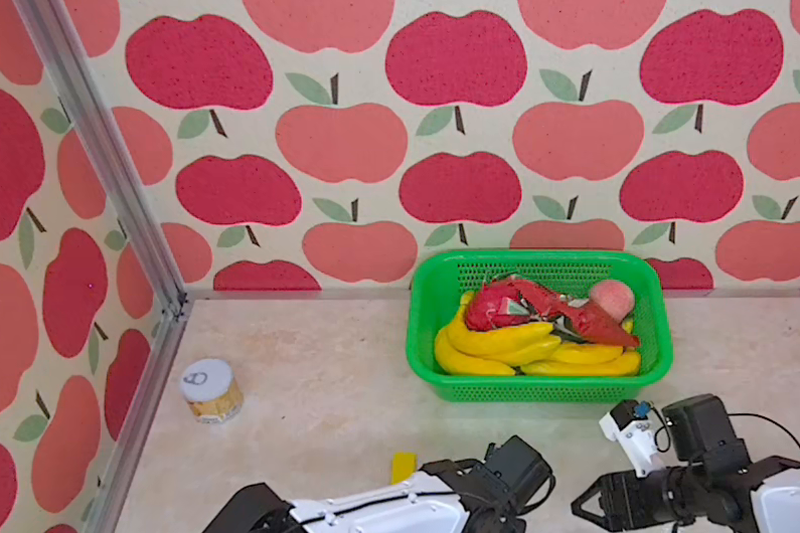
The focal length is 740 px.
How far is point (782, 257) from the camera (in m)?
1.229
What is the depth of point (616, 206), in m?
1.150
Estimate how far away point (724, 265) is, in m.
1.240
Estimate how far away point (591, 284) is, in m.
1.185
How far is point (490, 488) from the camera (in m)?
0.738
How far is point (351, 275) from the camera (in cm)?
125.0
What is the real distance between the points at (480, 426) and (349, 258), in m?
0.377
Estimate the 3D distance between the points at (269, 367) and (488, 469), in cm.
53.0
